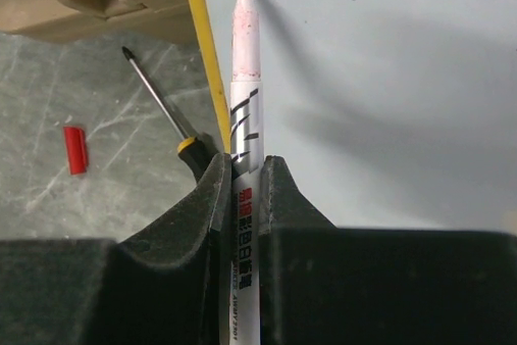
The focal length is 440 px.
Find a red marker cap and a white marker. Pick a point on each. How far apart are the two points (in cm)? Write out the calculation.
Red marker cap: pixel (75, 143), depth ≈ 37.4 cm
White marker: pixel (247, 129), depth ≈ 12.9 cm
Gap across the image ≈ 16.1 cm
Depth gap = 37.4 - 12.9 = 24.5 cm
Distance = √(gap across the image² + depth gap²) = √(16.1² + 24.5²) = 29.3 cm
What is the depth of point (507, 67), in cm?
12.8
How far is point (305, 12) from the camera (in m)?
0.14
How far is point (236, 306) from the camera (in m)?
0.11
